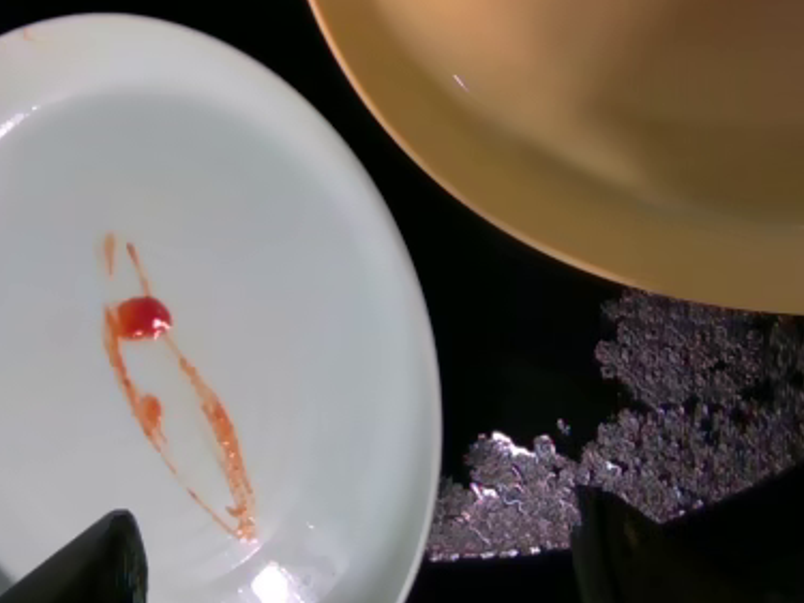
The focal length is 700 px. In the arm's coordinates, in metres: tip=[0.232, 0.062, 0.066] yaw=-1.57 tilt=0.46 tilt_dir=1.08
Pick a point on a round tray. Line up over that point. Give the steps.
Round tray: pixel (500, 359)
Where the gripper would land: (444, 430)
Offset right in the picture ≈ 0.005 m
Offset up in the picture ≈ 0.008 m
Picture right, in the arm's axes = (cos(yaw), sin(yaw)) = (cos(-1.57), sin(-1.57)) = (0.001, -1.000)
Picture up, in the arm's axes = (-sin(yaw), cos(yaw)) = (1.000, 0.001)
Move = offset right × picture right + offset up × picture up = 0.005 × (0.001, -1.000) + 0.008 × (1.000, 0.001) = (0.008, -0.005) m
Goal = tip + move = (0.232, 0.062) + (0.008, -0.005) = (0.240, 0.057) m
Distance to move = √(0.008² + (-0.005)²) = 0.009 m
Lined up to begin with (within 0.02 m)? 0.009 < 0.02, so yes
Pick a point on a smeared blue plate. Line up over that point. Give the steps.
Smeared blue plate: pixel (95, 307)
Where the gripper would land: (444, 430)
Offset right in the picture ≈ -0.101 m
Offset up in the picture ≈ 0.013 m
Picture right, in the arm's axes = (cos(yaw), sin(yaw)) = (cos(-1.57), sin(-1.57)) = (0.001, -1.000)
Picture up, in the arm's axes = (-sin(yaw), cos(yaw)) = (1.000, 0.001)
Move = offset right × picture right + offset up × picture up = -0.101 × (0.001, -1.000) + 0.013 × (1.000, 0.001) = (0.013, 0.101) m
Goal = tip + move = (0.232, 0.062) + (0.013, 0.101) = (0.245, 0.163) m
Distance to move = √(0.013² + 0.101²) = 0.102 m
Lined up to begin with (within 0.02 m)? 0.102 ≥ 0.02, so no
